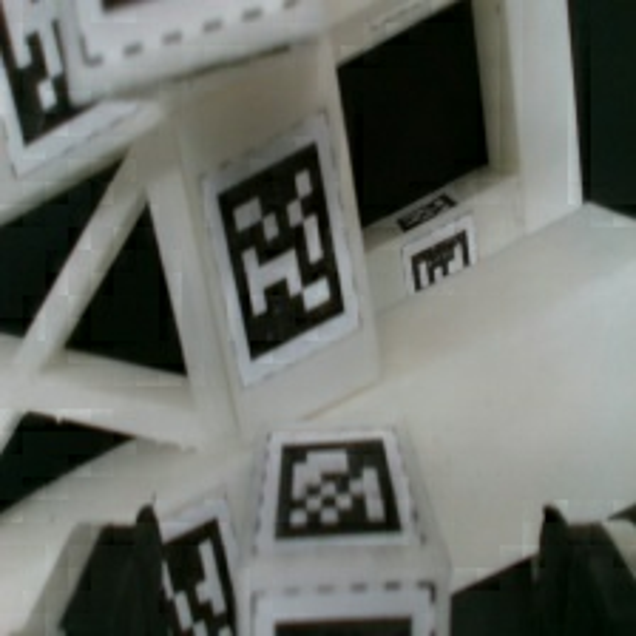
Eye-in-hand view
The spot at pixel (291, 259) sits 8.9 centimetres from the camera.
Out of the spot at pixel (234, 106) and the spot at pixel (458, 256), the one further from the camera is the spot at pixel (458, 256).
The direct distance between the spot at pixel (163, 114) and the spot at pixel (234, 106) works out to 1.3 centimetres.
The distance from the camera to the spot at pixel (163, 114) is 8.3 centimetres.
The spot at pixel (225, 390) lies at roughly 10.1 centimetres from the camera.
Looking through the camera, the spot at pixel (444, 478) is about 9.6 centimetres away.
